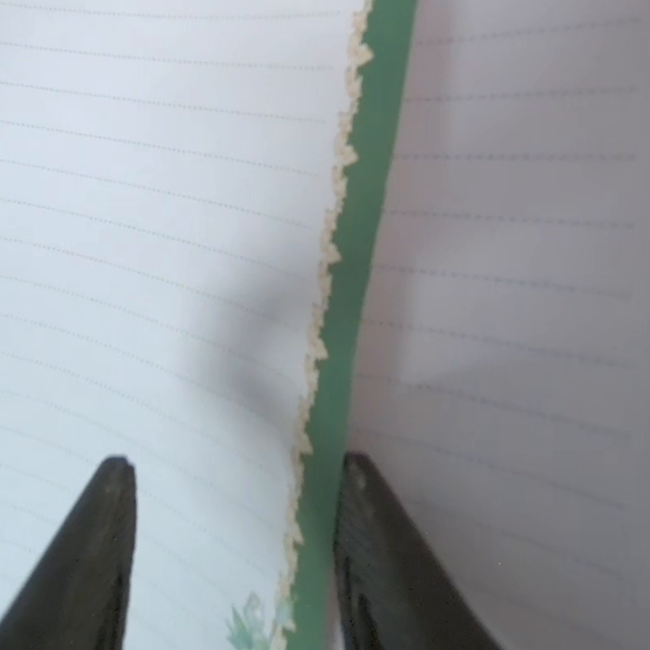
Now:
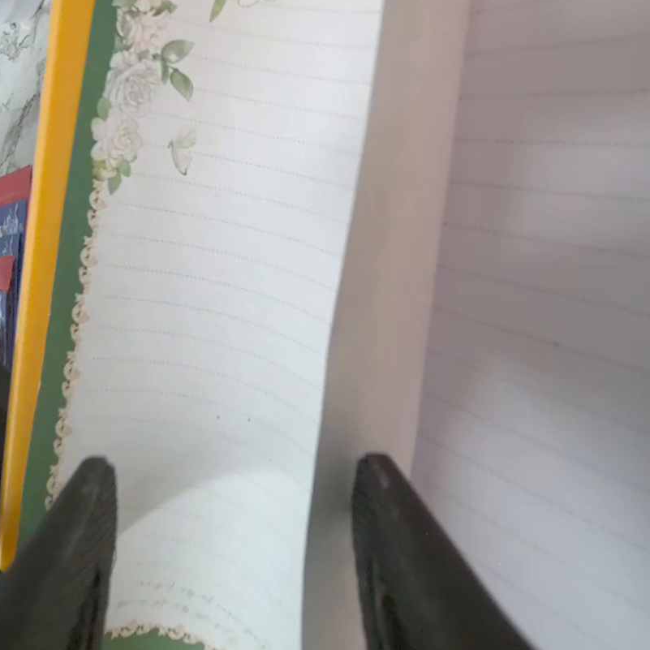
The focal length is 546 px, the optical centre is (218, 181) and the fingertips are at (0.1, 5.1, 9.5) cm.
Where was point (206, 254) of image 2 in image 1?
out of view
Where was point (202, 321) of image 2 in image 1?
out of view
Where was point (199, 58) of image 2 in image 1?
out of view
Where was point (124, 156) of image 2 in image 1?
out of view
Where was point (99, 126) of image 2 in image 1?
out of view
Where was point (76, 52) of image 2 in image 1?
out of view
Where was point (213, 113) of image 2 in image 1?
out of view
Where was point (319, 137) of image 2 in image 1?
[37, 117]
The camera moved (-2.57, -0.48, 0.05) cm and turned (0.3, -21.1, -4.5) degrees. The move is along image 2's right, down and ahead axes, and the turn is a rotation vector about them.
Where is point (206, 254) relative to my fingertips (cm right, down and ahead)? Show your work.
Match in image 1: out of view, so can't triangulate
Estimated depth: about 15.6 cm
Right of the camera = (x - centre x) * depth / focal length = (206 - 218) * 15.6 / 546 = -0.3 cm
Down from the camera = (y - centre y) * depth / focal length = (254 - 181) * 15.6 / 546 = 2.1 cm
From the fingertips = (right, down, depth) - fingertips = (-0.3, 2.1, 15.6) - (0.1, 5.1, 9.5) = (-0.4, -3.0, 6.1) cm
Is that point where the fingertips would close? no
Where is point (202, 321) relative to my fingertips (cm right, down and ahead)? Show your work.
Match in image 1: out of view, so can't triangulate
Estimated depth: about 15.5 cm
Right of the camera: about -0.5 cm
Down from the camera: about 3.7 cm
From the fingertips = (right, down, depth) - fingertips = (-0.5, 3.7, 15.5) - (0.1, 5.1, 9.5) = (-0.6, -1.4, 6.0) cm
Is that point where the fingertips would close? no
